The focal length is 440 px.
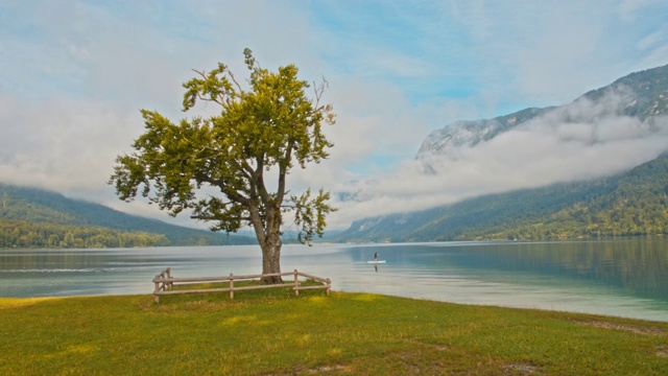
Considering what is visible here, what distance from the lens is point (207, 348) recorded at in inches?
695

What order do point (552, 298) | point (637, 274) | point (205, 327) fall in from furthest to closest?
point (637, 274), point (552, 298), point (205, 327)

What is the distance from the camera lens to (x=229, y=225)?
4153 cm

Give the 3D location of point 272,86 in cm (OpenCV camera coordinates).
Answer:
(-502, -836, 3622)

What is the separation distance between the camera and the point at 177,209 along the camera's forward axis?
131 ft

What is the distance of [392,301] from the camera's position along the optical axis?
32.1 metres

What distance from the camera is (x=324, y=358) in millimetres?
15422

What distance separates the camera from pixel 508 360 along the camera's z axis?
14859 millimetres

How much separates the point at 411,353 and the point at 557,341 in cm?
650

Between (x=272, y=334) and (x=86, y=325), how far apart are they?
34.2 feet

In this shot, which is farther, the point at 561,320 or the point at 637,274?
the point at 637,274

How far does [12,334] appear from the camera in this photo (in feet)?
67.3

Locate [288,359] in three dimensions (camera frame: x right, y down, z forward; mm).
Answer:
(-1594, 6027, 15469)

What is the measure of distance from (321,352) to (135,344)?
8.33m

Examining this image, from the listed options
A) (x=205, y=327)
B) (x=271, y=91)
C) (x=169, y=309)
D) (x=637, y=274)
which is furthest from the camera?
(x=637, y=274)

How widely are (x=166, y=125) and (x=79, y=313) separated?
52.6 ft

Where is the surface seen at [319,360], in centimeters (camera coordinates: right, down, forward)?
(-49, 596, 1520)

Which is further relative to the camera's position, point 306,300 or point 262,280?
point 262,280

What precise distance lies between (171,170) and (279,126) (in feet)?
29.6

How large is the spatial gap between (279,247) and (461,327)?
20.4m

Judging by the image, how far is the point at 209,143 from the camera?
35156mm

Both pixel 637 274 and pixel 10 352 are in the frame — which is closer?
pixel 10 352

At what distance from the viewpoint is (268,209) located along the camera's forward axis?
126ft
